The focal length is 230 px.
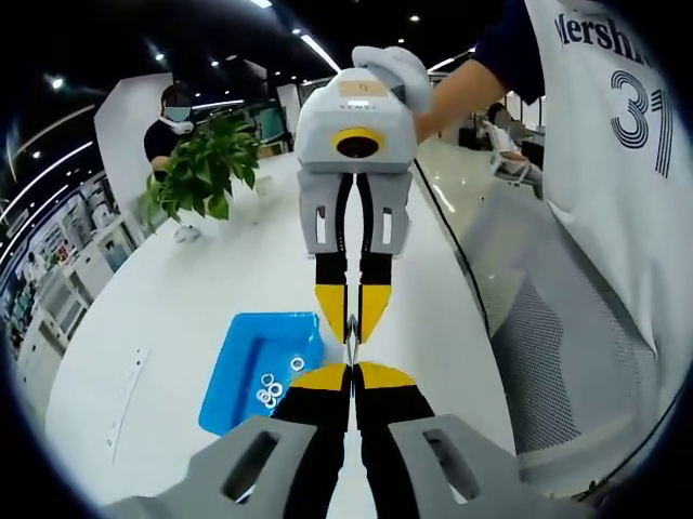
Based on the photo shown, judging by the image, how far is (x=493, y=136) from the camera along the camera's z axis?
1.61 metres

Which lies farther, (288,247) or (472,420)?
(288,247)

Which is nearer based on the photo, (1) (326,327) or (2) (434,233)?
(1) (326,327)

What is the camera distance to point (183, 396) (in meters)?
0.22

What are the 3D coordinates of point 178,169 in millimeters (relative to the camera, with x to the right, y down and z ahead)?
(-446, -238, 434)

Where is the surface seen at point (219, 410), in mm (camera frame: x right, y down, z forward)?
(-150, 172, 188)

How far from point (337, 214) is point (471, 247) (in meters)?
0.32

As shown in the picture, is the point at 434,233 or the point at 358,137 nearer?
the point at 358,137

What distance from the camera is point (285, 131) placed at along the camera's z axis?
1582mm

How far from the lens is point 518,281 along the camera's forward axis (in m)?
0.28

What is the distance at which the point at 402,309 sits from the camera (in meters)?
0.32

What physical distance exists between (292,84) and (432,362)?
6719mm

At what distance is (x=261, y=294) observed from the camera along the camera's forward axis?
38.5cm

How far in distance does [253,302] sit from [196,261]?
29.3cm

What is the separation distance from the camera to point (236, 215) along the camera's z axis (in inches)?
27.94

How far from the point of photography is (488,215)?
33.7cm

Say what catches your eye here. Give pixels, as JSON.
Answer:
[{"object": "tweezers", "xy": [352, 337]}]

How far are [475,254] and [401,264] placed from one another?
14.3cm
